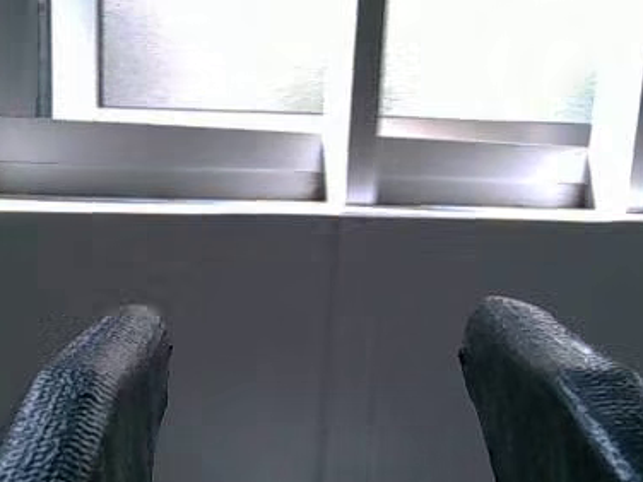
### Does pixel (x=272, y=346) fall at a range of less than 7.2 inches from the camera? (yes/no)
No.

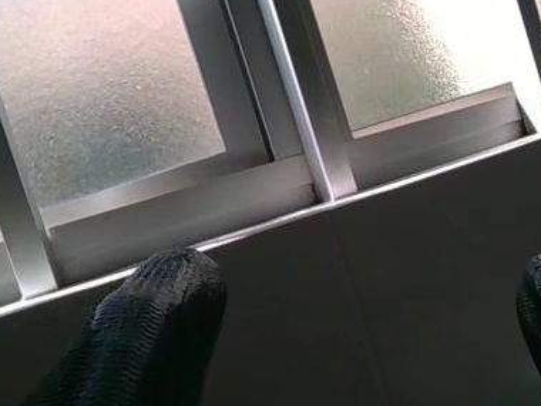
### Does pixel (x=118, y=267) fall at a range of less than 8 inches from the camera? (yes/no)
No.

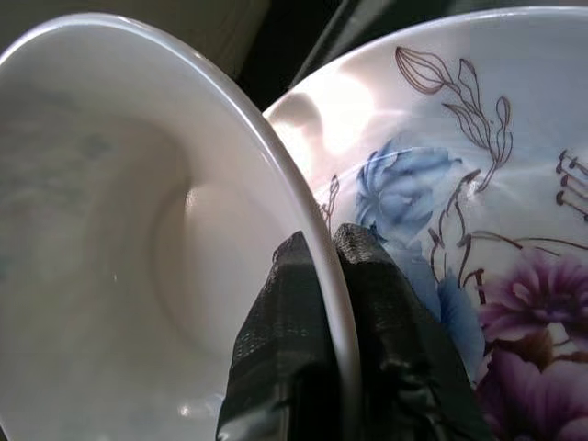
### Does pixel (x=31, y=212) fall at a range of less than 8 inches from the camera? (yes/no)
Yes.

